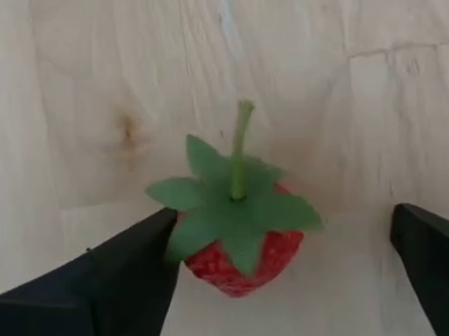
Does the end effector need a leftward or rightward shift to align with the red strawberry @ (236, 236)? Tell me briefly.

Easy: left.

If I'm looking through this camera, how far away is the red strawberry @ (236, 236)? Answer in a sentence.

It's about 8.8 centimetres away.

